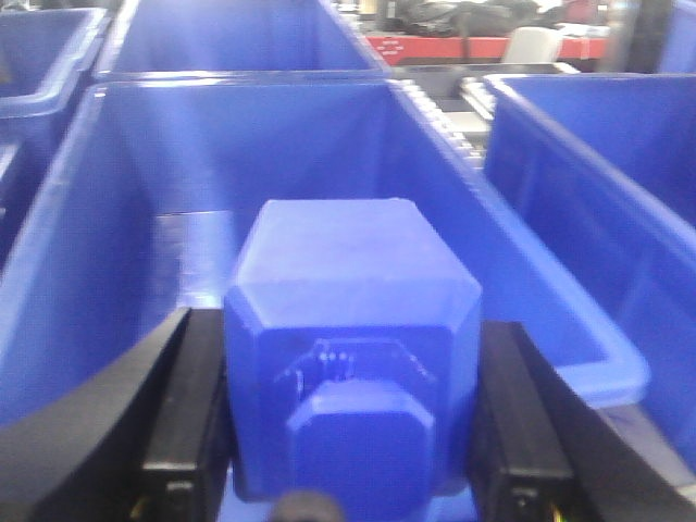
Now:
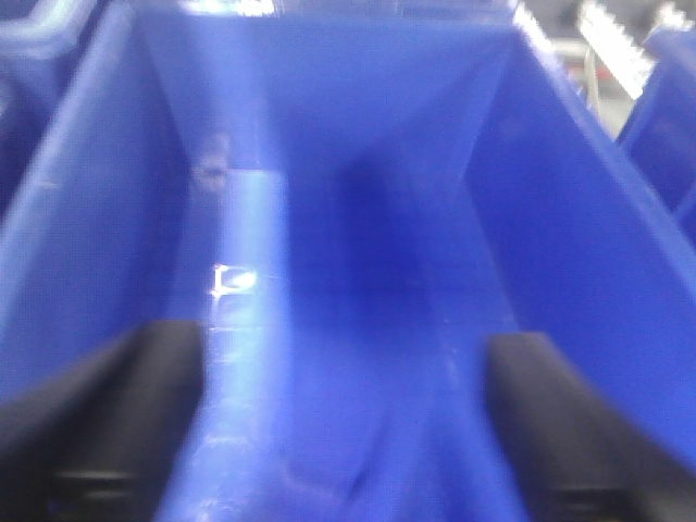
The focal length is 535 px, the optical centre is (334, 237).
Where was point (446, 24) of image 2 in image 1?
[336, 84]
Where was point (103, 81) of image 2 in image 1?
[87, 132]
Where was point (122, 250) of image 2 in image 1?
[104, 255]
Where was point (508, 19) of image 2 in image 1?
[381, 79]
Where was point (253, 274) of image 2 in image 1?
[209, 278]
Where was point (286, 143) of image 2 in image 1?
[229, 184]
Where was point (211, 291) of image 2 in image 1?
[175, 293]
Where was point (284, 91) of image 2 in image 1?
[223, 143]
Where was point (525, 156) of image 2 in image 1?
[403, 168]
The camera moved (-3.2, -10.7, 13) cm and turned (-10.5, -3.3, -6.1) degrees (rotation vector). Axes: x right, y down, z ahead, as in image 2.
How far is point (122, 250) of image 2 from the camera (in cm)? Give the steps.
In image 1: (104, 255)
Lens distortion: small
Without the rotation = (104, 255) rotated by (10.5, 3.3, 6.1) degrees = (141, 134)
Parallax in y = 134 − 250 = -116 px
Pixels from centre = 134 − 237 = -103 px
Depth = (focal length × move down − pixels from centre × move ahead) ÷ parallax = (535 × (-10.7) − (-103) × 13) ÷ (-116) = (-5724.5 − (-1339)) ÷ (-116) = -4385.5 ÷ (-116) = 37.8 cm
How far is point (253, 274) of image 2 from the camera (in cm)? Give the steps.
In image 1: (209, 278)
Lens distortion: small
Without the rotation = (209, 278) rotated by (10.5, 3.3, 6.1) degrees = (242, 168)
Parallax in y = 168 − 274 = -106 px
Pixels from centre = 168 − 237 = -69 px
Depth = (focal length × move down − pixels from centre × move ahead) ÷ parallax = (535 × (-10.7) − (-69) × 13) ÷ (-106) = (-5724.5 − (-897)) ÷ (-106) = -4827.5 ÷ (-106) = 45.5 cm
